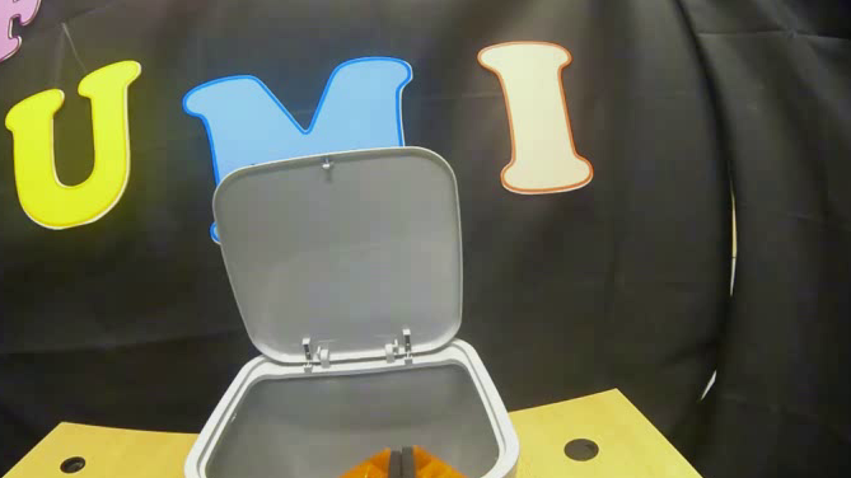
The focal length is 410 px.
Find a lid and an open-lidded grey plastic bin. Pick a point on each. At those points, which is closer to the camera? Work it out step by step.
Lid: pixel (340, 223), depth ≈ 31.6 cm
Open-lidded grey plastic bin: pixel (363, 382), depth ≈ 36.5 cm
Compare the depths: 31.6 < 36.5
Answer: lid
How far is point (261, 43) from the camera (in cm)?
51.9
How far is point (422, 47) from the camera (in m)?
0.554
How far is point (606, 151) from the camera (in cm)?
62.2
